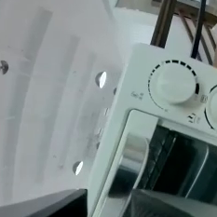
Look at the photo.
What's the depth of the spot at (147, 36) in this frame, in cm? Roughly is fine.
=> I'd estimate 366 centimetres.
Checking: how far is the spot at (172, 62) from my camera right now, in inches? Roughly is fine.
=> It's 5 inches away.
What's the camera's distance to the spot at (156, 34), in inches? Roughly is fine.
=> About 26 inches.
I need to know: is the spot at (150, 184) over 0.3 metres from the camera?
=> No.
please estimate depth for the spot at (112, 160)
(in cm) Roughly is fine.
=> The spot at (112, 160) sits about 15 centimetres away.
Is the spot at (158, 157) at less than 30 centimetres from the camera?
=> Yes.
